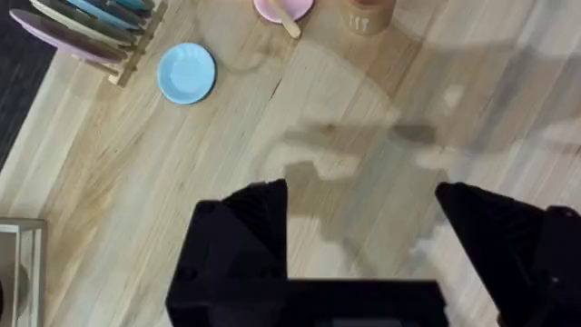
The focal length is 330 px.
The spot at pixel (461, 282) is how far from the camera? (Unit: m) 0.374 m
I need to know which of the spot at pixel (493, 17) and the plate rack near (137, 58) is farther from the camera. the plate rack near (137, 58)
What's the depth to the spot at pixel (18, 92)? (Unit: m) 1.464 m
